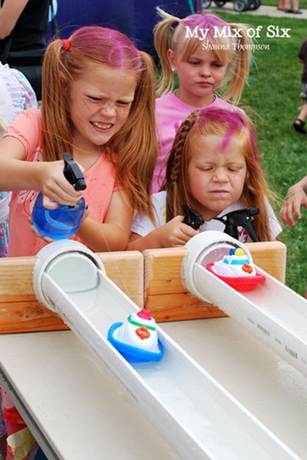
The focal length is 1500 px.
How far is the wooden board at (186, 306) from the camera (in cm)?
251.4
